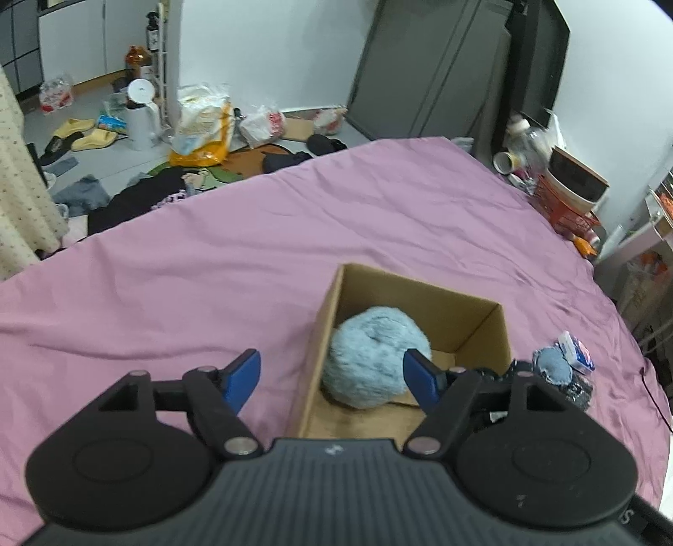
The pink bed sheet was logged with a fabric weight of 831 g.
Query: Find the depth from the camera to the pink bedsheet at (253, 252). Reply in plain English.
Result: The pink bedsheet at (253, 252) appears at a camera distance of 354 mm.
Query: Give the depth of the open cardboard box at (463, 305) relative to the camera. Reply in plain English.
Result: The image puts the open cardboard box at (463, 305) at a depth of 262 mm.
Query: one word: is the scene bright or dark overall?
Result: Bright
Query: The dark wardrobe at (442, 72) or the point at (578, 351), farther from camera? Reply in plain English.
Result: When the dark wardrobe at (442, 72) and the point at (578, 351) are compared by camera distance, the farther is the dark wardrobe.
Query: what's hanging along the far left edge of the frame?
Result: a light-coloured patterned curtain
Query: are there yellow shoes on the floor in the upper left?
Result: yes, a pair of them
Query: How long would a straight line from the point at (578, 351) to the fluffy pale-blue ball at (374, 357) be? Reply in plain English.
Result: As the crow flies, the point at (578, 351) to the fluffy pale-blue ball at (374, 357) is 318 mm.
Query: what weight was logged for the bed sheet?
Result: 831 g
